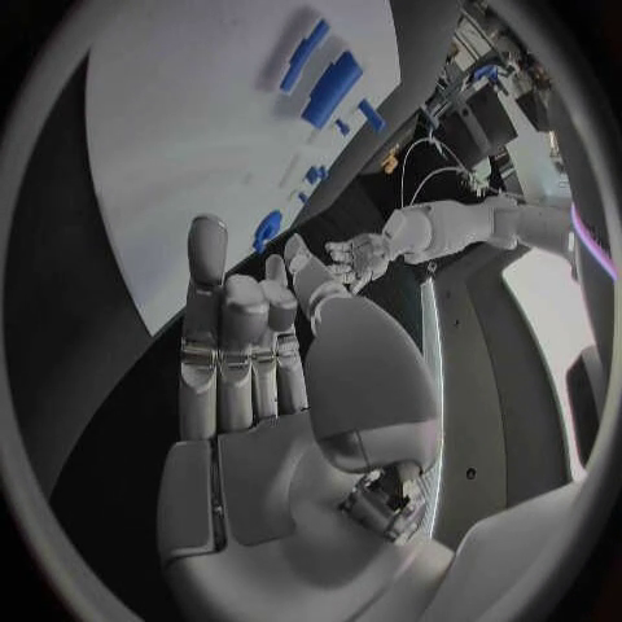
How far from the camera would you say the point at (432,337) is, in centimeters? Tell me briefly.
Its depth is about 239.0 cm.

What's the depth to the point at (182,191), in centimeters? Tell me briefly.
The camera is 10.6 cm from the point at (182,191).

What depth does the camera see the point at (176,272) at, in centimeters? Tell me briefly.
Close to 17.4 cm.

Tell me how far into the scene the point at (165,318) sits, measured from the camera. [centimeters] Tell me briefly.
I'd estimate 21.5 cm.

